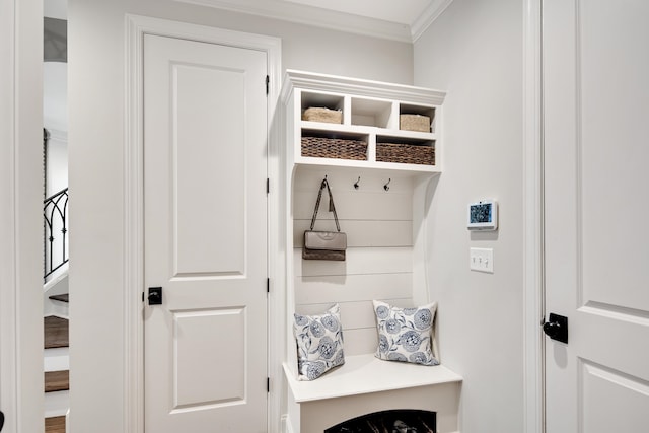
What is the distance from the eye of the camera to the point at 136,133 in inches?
71.2

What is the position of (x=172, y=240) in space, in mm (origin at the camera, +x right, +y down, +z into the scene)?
(-845, 136, 1872)

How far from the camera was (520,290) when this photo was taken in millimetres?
1433

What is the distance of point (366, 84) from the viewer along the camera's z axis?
1.85 metres

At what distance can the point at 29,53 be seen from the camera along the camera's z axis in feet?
2.56

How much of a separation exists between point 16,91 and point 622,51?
1.70 m

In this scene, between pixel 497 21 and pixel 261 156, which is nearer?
pixel 497 21

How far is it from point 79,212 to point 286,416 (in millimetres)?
1609

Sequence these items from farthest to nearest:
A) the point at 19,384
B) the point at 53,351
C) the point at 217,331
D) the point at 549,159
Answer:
the point at 53,351
the point at 217,331
the point at 549,159
the point at 19,384

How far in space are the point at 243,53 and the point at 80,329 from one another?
175 cm

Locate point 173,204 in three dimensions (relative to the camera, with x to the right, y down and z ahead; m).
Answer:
(-0.84, -0.07, 1.88)

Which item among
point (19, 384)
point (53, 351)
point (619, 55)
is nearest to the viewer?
point (19, 384)

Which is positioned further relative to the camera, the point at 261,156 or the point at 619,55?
the point at 261,156

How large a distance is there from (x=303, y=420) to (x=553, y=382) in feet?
3.56

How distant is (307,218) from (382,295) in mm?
700

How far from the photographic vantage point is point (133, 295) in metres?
1.79

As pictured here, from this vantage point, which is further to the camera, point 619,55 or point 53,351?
point 53,351

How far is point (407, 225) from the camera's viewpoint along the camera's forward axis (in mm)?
2246

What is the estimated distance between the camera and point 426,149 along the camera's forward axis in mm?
1965

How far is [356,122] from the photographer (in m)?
2.16

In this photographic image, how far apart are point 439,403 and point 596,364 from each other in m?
0.84

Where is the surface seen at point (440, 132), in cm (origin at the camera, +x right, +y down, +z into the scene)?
(68, -49, 197)

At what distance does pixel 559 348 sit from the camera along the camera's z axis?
1287mm
